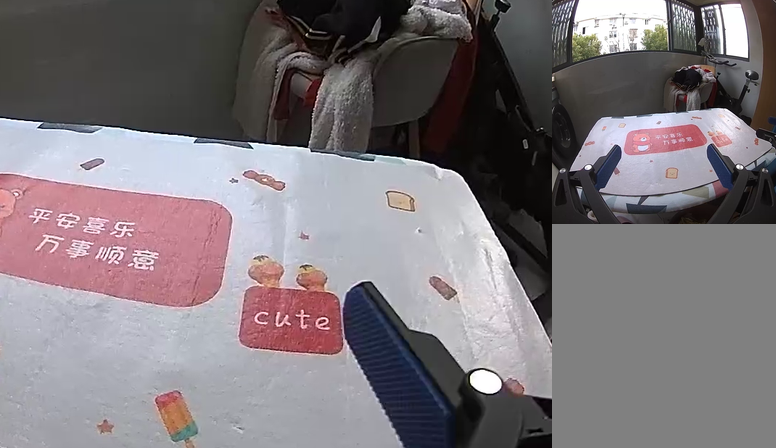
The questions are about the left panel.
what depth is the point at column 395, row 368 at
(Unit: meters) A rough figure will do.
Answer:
0.10 m from the camera.
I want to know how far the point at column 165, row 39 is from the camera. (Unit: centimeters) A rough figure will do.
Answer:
126 cm from the camera.
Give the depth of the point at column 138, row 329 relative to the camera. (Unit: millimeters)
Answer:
373 mm.
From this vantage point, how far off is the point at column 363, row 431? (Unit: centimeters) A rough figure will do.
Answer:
The depth is 32 cm.
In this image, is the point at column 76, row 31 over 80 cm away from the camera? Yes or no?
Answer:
Yes
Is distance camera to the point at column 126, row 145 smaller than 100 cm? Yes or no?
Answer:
Yes
